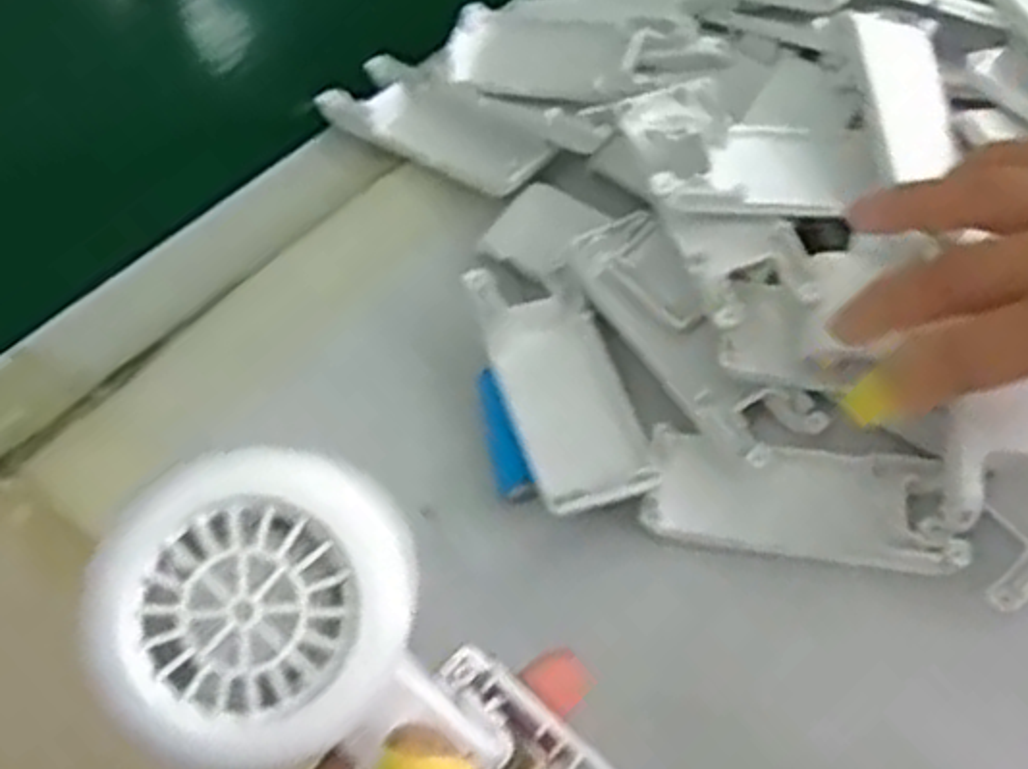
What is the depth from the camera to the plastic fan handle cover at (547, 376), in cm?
43.7
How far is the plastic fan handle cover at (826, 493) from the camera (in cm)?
43.0
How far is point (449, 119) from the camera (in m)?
0.521
